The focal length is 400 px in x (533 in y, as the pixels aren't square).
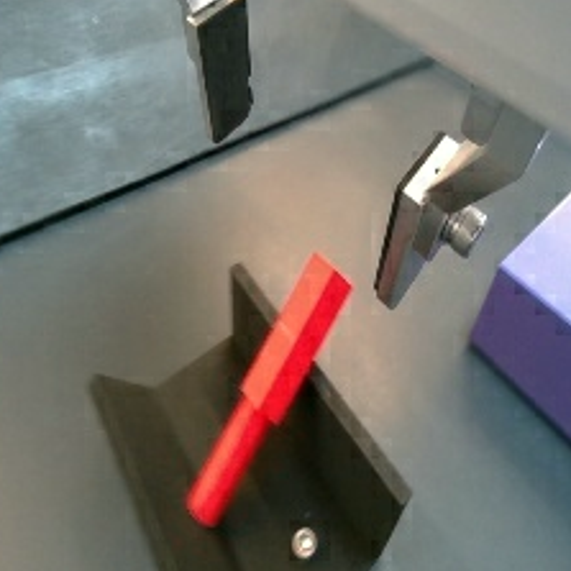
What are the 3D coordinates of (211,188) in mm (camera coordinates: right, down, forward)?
(-63, -62, 335)

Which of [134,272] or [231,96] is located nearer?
[231,96]

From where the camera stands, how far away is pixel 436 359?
253mm

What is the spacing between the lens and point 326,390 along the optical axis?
0.579 feet

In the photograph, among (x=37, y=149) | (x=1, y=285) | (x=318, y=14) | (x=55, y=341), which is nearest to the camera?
(x=55, y=341)

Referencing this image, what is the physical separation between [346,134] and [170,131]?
6.80 inches

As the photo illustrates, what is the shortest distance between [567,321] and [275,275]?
17.2cm

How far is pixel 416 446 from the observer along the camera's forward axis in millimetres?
220

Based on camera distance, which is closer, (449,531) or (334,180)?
(449,531)

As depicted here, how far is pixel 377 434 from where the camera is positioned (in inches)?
8.74

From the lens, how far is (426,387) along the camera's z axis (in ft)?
0.79

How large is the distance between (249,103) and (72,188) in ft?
0.62

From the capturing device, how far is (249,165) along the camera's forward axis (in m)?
0.36

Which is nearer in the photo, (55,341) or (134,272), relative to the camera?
(55,341)

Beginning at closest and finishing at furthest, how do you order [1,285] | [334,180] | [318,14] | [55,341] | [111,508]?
[111,508], [55,341], [1,285], [334,180], [318,14]

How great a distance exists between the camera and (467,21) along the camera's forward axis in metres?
0.06

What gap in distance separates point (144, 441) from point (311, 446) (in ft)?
0.26

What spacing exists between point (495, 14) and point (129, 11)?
0.34 meters

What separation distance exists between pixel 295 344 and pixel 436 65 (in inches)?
18.23

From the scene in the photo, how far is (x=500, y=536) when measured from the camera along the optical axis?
19.7cm

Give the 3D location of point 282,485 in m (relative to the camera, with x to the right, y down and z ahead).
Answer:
(-0.001, 0.073, 0.195)

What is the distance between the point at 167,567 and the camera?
5.65 inches

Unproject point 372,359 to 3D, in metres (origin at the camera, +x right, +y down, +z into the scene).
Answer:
(0.054, 0.035, 0.250)
